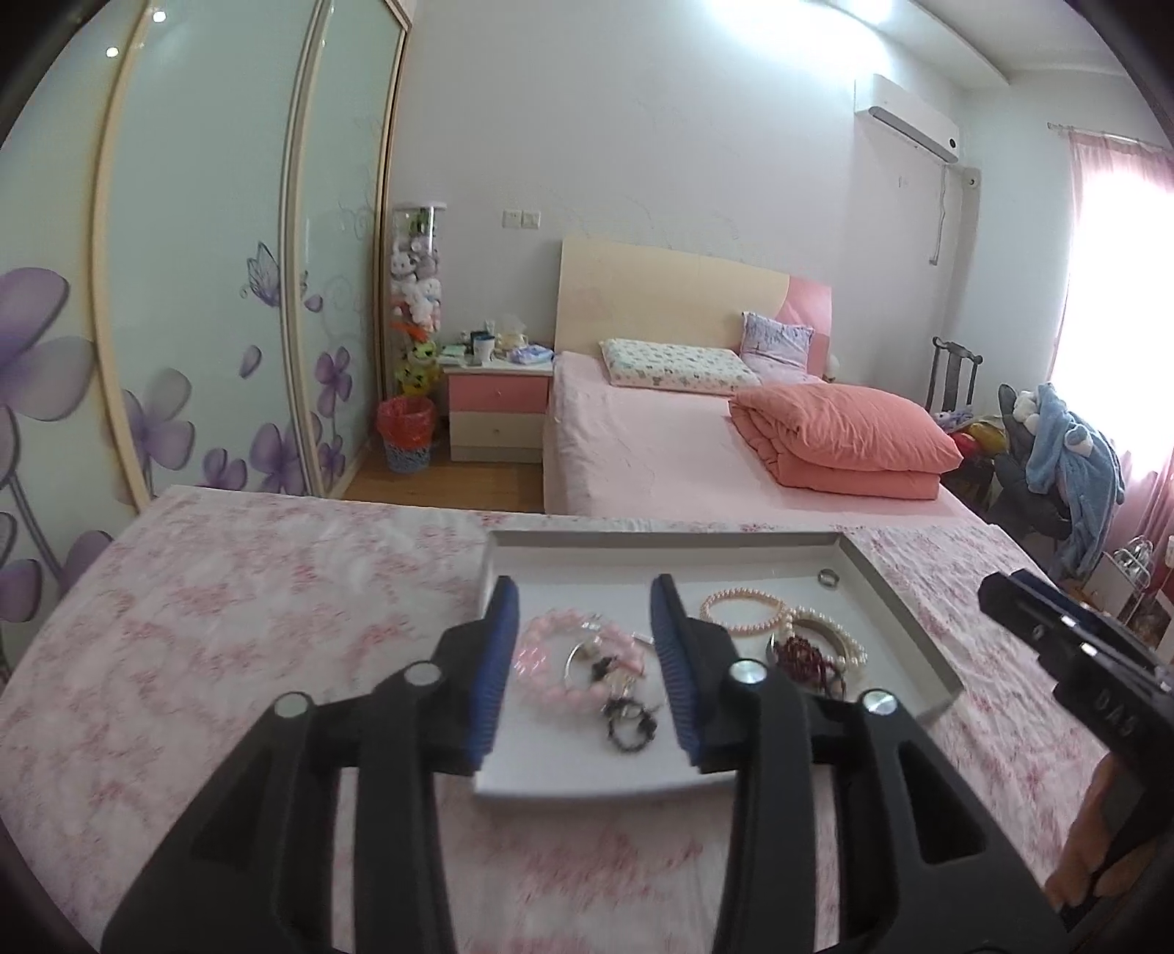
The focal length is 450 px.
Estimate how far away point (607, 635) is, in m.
0.293
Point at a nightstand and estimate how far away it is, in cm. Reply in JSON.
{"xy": [499, 398], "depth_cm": 191.1}
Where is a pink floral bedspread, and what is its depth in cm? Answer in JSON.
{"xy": [230, 601], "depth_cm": 26.4}
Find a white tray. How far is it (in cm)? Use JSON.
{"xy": [544, 753], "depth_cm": 21.5}
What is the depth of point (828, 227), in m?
1.955
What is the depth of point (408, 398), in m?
1.941
